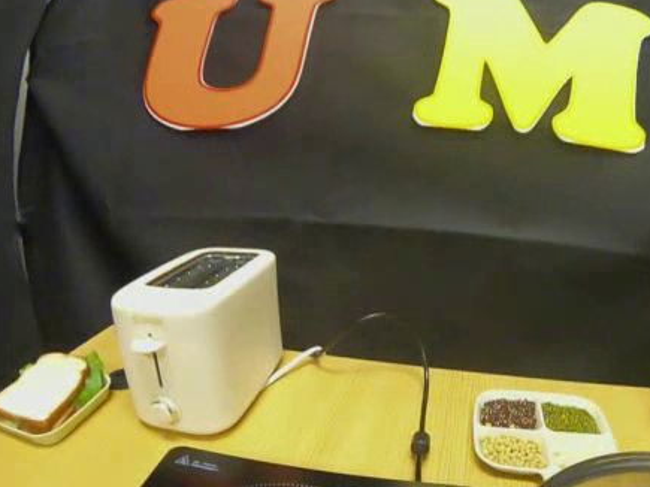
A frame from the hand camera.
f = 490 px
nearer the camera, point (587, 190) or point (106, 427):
Point (106, 427).
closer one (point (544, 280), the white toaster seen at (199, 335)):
The white toaster seen at (199, 335).
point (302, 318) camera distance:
28.6 in.
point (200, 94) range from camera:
28.0 in.
